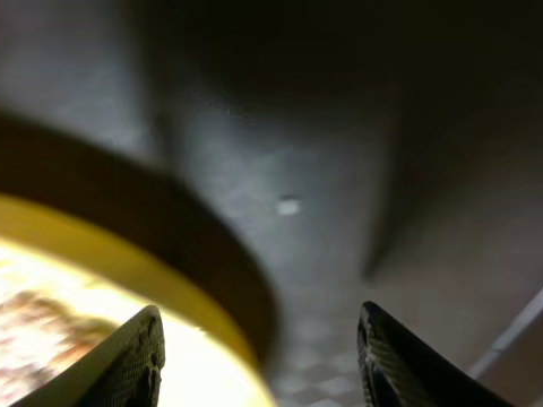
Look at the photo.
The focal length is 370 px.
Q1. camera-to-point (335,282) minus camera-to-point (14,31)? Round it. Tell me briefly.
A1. Point (335,282) is 0.04 m farther back.

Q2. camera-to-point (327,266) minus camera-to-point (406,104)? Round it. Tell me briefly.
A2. Point (327,266) is 0.03 m farther back.

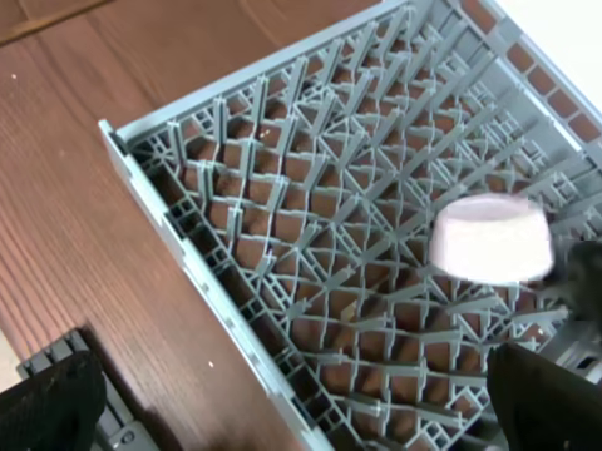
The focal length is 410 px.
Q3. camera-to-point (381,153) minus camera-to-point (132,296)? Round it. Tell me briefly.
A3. Point (381,153) is 0.09 m farther back.

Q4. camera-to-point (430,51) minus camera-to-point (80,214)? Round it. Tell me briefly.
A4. Point (430,51) is 0.15 m farther back.

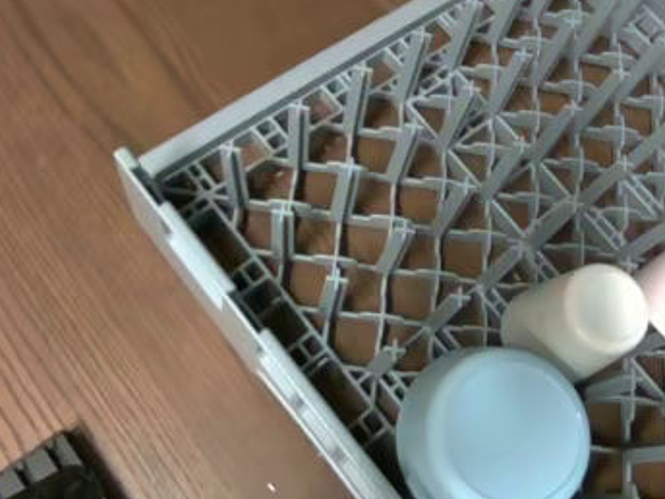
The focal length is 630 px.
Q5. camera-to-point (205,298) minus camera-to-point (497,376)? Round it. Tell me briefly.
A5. Point (205,298) is 0.08 m farther back.

